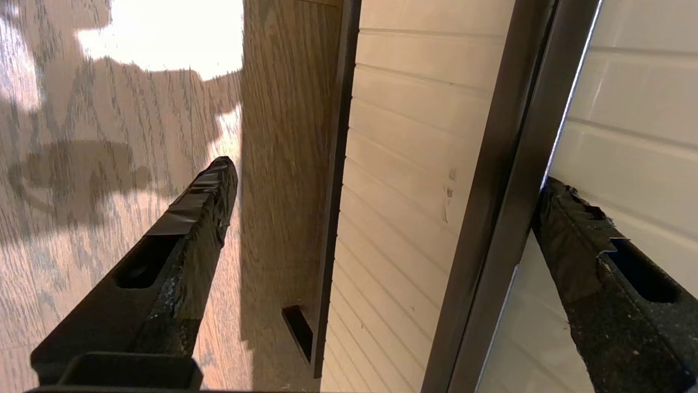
Of the two, the point at (310, 264) and the point at (280, 21), the one nearest the camera is the point at (280, 21).
Of the two, the point at (110, 14) and the point at (265, 126), the one nearest the camera is the point at (110, 14).
Of the two, the point at (283, 300) and the point at (89, 184), the one nearest the camera is the point at (89, 184).
The point at (21, 50) lies at roughly 26.2cm from the camera.
